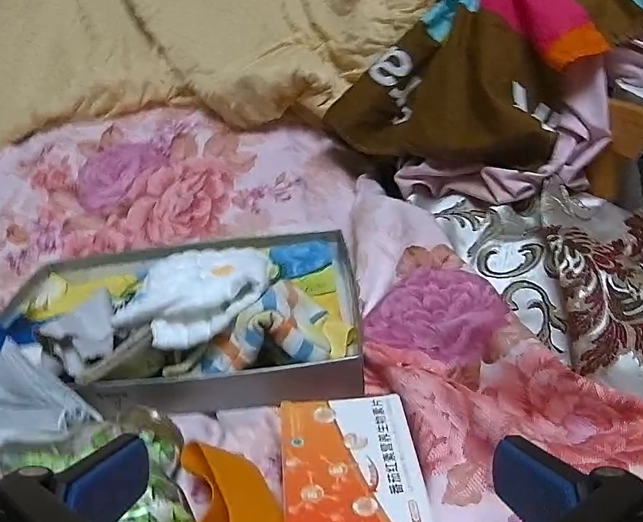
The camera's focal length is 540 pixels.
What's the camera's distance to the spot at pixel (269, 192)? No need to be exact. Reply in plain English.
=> Approximately 27 inches.
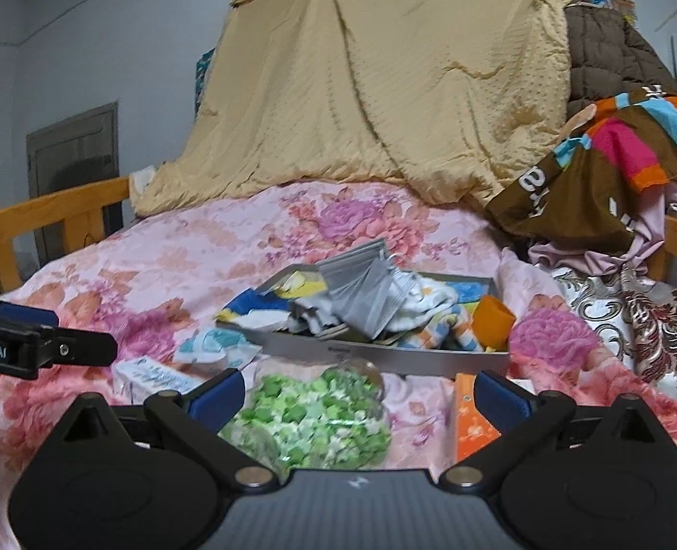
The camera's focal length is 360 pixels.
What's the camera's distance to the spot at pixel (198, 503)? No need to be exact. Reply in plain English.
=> Approximately 2 inches.
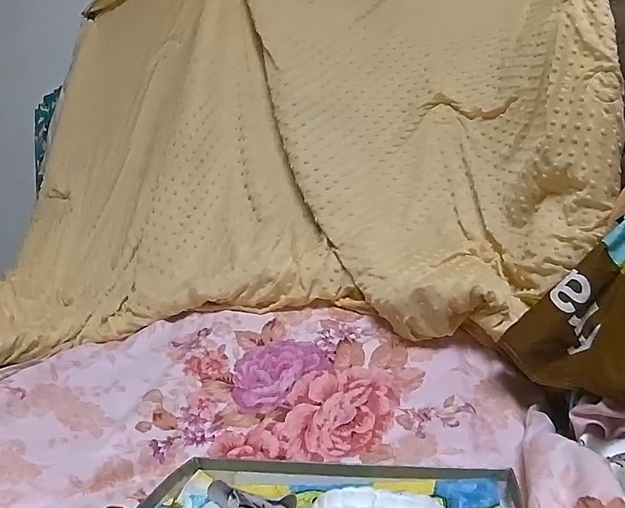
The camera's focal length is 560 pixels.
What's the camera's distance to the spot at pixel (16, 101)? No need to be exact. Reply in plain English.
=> Approximately 53 inches.
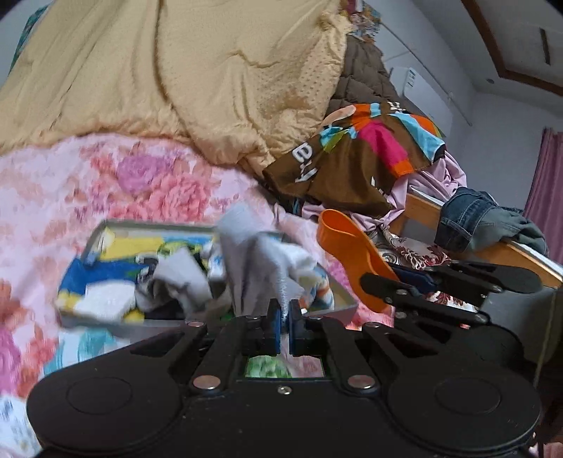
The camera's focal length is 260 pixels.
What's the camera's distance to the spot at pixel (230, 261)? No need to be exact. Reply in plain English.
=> Approximately 6 inches.
